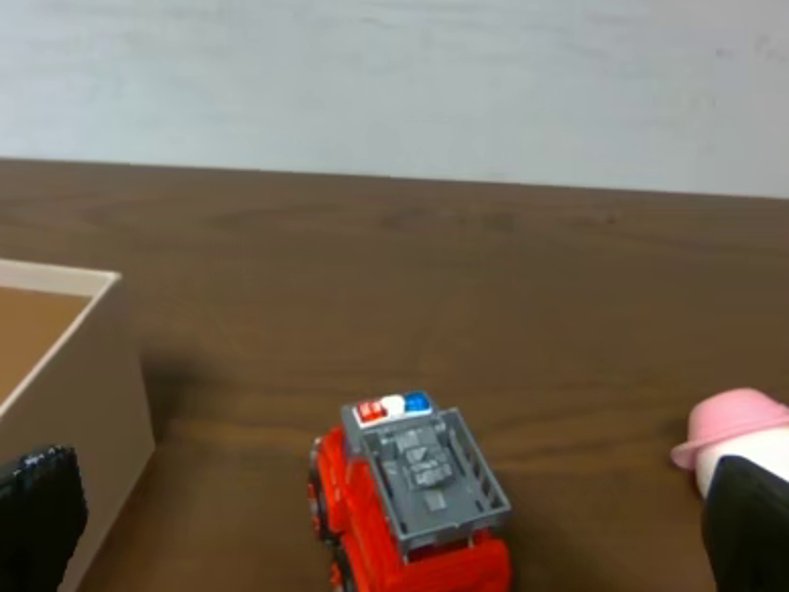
Query: Reading the image from right to left, which do you come to first, the red toy fire truck at (411, 507) or the hat at (737, 413)? Format: JSON
Result: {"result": "the hat"}
Query: If you edit the photo so the red toy fire truck at (411, 507) and the hat at (737, 413) trade places, would the red toy fire truck at (411, 507) then be on the right or left of the hat at (737, 413)? Format: JSON
Result: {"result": "right"}
Query: Trimming the picture strip by strip from its bottom, does the red toy fire truck at (411, 507) survive longer than the hat at (737, 413)? Format: JSON
Result: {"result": "no"}
